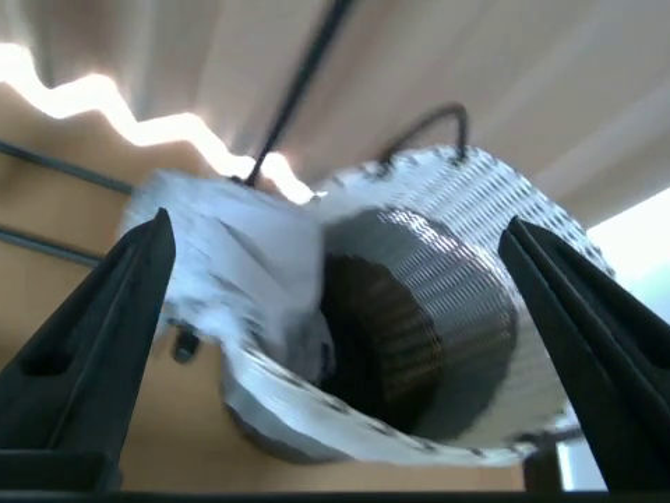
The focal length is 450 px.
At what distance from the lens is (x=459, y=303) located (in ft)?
2.67

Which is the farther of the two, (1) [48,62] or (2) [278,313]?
(1) [48,62]

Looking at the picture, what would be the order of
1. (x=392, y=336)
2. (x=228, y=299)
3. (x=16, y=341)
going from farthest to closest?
(x=392, y=336)
(x=16, y=341)
(x=228, y=299)

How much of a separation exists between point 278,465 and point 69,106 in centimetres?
77.2

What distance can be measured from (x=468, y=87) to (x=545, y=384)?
0.48 meters

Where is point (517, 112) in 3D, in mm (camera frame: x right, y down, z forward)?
(317, -242, 811)

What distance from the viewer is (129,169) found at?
860mm

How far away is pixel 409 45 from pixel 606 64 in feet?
0.99

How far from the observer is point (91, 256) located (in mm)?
772

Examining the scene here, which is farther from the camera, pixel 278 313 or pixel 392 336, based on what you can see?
pixel 392 336

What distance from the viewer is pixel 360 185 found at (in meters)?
0.51

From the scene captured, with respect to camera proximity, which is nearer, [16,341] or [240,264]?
[240,264]

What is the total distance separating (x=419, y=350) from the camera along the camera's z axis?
86.4 centimetres

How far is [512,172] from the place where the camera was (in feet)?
2.02

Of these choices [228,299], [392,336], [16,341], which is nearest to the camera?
[228,299]

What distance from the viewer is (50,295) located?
71.9 cm

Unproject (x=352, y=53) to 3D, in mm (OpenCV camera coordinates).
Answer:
(27, -312, 721)

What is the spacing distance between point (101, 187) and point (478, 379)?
2.441 feet

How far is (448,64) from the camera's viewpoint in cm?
73.5

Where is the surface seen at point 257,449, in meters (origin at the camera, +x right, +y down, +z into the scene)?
(-0.130, 0.331, 0.752)

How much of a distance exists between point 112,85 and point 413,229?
61.5cm

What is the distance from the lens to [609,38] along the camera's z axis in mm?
680

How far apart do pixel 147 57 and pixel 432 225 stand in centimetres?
56.2
